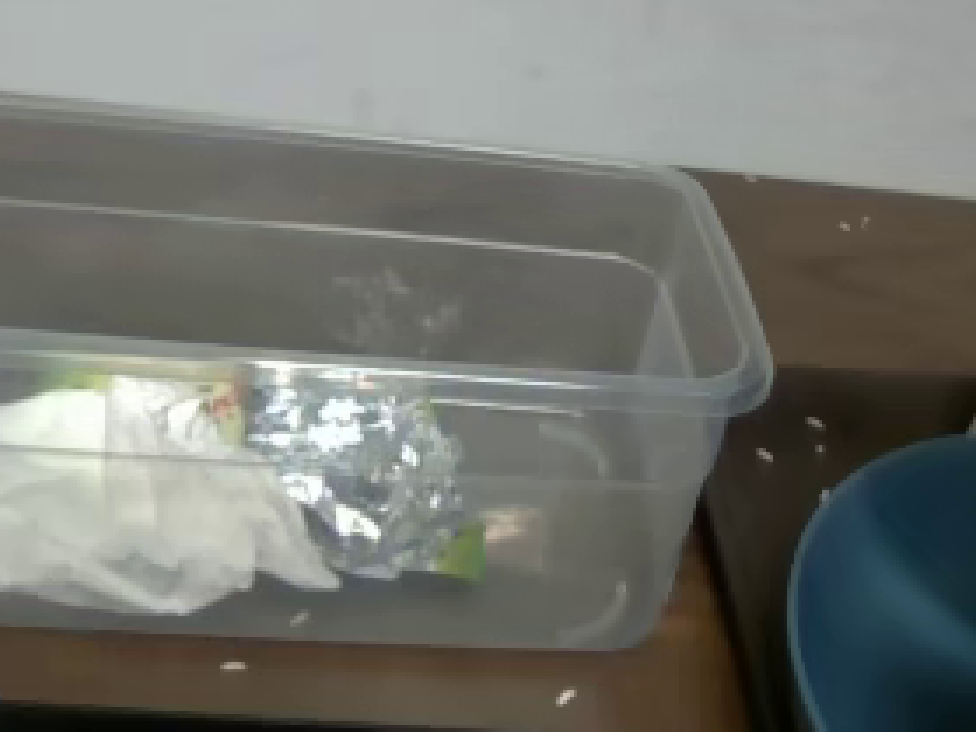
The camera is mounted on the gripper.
(1) Which way do you tap the white tissue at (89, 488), left or right in this view, to open the gap between it and the silver foil?
Solution: left
(2) A pointer held at the silver foil should indicate the white tissue. Which way in the image does it aim horizontally, right or left?
Solution: left
